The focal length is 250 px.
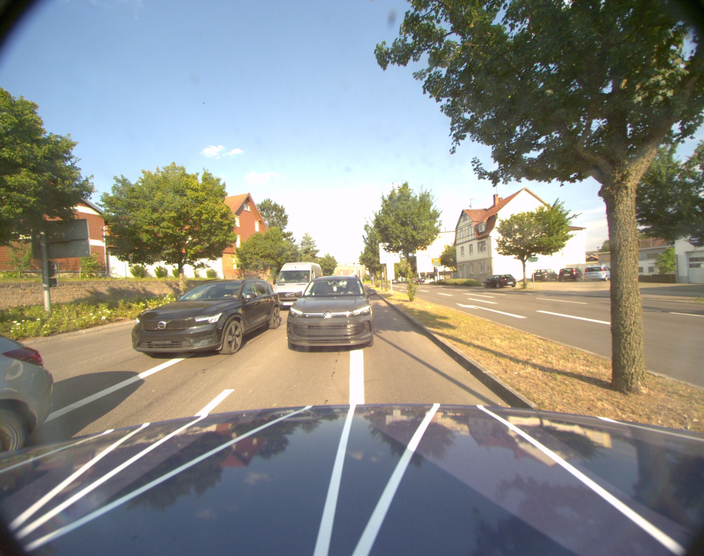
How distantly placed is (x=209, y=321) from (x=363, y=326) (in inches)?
117

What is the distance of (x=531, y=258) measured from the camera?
69.5ft

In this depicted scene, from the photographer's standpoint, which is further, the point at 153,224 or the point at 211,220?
the point at 211,220

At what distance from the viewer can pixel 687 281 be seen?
70.8ft

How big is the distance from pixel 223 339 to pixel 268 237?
2117cm

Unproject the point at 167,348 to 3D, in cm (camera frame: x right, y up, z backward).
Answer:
(-335, -121, -444)

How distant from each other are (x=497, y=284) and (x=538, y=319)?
62.8 ft

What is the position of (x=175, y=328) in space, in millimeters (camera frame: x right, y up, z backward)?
(-3186, -850, -4433)

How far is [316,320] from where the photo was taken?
15.5 ft

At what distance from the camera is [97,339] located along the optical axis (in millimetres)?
7737

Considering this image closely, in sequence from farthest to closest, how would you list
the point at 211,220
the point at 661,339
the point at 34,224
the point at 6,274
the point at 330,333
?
the point at 6,274
the point at 211,220
the point at 34,224
the point at 661,339
the point at 330,333

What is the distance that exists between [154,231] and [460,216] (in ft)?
132

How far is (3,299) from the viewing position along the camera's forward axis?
1351 cm

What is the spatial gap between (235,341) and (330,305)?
218 centimetres

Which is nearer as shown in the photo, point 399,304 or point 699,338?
point 699,338

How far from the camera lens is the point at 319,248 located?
51.3 m

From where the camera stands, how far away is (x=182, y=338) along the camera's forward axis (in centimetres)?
445

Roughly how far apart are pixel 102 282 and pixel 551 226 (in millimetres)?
34055

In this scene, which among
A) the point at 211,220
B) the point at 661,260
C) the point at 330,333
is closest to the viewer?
the point at 330,333

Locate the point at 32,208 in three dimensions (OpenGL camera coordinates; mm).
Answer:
(-9351, 2107, -7195)

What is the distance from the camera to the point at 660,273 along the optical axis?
33.2 metres

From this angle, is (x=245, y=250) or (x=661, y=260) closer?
(x=245, y=250)

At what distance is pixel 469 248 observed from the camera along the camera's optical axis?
38819 millimetres
